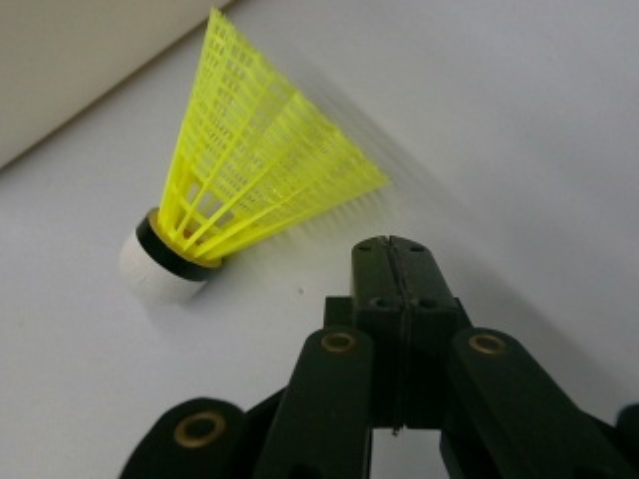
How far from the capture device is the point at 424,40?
0.526 ft

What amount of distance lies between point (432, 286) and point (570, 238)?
65 mm

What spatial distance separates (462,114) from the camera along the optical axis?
0.145 meters

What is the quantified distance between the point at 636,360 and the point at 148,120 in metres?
0.187

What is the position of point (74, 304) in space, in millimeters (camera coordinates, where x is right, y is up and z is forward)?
(-87, -23, 159)

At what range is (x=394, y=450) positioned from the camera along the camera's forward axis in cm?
10.5

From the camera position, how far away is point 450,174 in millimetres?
138

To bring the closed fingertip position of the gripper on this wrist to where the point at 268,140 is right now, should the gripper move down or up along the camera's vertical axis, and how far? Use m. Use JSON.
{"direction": "up", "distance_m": 0.028}

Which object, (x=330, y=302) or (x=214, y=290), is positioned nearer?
(x=330, y=302)

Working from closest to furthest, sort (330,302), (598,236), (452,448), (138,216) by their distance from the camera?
1. (452,448)
2. (330,302)
3. (598,236)
4. (138,216)

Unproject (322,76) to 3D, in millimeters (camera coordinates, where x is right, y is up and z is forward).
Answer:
(1, 63, 167)

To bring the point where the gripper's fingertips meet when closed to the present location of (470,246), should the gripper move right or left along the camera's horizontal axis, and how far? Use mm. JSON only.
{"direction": "right", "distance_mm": 30}

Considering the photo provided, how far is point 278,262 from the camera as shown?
0.470 ft

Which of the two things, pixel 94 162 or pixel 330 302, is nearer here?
pixel 330 302

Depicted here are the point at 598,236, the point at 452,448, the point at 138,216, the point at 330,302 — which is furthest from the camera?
the point at 138,216

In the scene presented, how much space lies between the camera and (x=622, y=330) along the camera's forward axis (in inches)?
4.28

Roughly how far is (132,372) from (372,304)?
101 millimetres

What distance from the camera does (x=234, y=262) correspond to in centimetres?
14.8

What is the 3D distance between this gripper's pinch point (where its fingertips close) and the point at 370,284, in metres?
0.029

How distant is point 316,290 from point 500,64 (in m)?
0.101

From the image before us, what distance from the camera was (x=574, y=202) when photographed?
0.124 metres

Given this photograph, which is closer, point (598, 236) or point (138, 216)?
point (598, 236)

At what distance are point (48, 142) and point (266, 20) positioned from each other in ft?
0.354

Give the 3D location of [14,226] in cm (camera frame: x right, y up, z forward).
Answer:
(-12.3, 0.5, 18.1)

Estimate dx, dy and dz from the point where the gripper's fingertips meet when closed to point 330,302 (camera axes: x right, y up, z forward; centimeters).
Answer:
(-1.3, -0.7, -2.1)

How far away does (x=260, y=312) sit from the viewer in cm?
13.8
